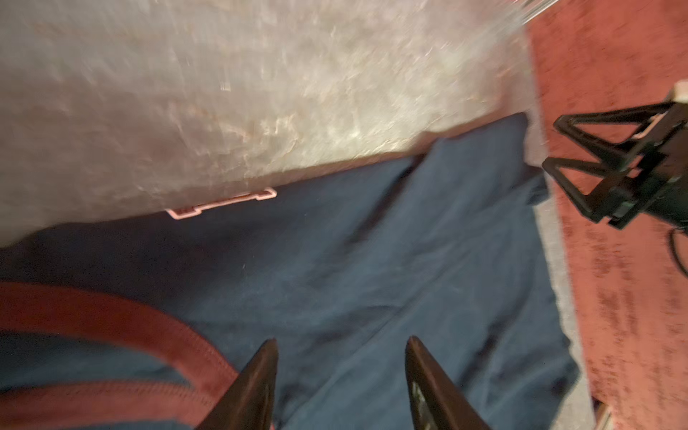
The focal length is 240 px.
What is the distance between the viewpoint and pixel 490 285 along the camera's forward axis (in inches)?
11.50

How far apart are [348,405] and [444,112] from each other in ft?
0.962

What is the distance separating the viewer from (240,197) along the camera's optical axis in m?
0.161

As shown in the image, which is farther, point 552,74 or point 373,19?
point 552,74

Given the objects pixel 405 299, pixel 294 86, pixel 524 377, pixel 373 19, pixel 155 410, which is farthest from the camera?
pixel 524 377

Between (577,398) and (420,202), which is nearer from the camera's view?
(420,202)

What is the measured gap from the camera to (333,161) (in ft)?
0.658

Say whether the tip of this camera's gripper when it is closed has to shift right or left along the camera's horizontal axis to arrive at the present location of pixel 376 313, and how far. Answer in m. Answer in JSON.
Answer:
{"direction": "right", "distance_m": 0.029}

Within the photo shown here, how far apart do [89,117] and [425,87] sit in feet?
0.931

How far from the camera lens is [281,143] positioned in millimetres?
179

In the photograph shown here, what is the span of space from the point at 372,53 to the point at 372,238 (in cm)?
16.9

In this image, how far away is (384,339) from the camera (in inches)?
8.01

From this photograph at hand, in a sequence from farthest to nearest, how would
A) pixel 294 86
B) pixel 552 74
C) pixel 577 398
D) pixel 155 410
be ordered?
pixel 552 74
pixel 577 398
pixel 294 86
pixel 155 410

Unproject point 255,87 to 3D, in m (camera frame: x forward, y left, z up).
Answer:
(0.174, 0.062, 0.085)

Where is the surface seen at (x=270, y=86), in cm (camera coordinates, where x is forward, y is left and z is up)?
(18.0, 5.3, 8.8)

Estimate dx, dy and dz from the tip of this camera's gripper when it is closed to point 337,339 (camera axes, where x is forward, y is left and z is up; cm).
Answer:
(8.6, 0.3, -3.9)

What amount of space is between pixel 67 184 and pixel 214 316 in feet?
0.318

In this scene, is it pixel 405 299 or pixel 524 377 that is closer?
pixel 405 299

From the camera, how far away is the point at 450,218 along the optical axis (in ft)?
0.873

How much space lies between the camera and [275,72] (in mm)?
183

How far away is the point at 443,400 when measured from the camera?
64mm

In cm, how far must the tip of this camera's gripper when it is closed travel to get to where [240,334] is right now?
8.8

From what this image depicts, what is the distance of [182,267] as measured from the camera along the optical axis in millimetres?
139

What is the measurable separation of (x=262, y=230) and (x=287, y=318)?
0.059 m

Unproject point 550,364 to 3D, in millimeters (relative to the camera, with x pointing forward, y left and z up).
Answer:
(338, -293, -200)

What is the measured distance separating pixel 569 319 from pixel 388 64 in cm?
49.0

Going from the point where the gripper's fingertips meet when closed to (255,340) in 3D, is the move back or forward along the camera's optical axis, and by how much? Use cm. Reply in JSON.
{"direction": "forward", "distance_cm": 6.0}
